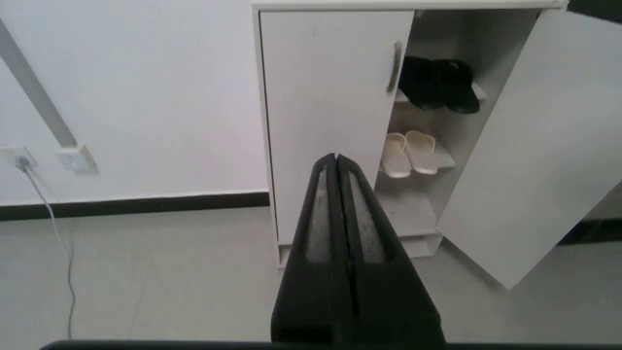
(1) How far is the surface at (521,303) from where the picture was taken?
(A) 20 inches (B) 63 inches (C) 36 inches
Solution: C
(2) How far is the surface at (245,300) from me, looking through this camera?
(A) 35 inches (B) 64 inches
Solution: A
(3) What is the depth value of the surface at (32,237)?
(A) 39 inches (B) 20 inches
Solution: A
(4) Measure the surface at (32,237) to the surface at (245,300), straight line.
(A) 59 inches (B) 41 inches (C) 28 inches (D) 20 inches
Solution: C
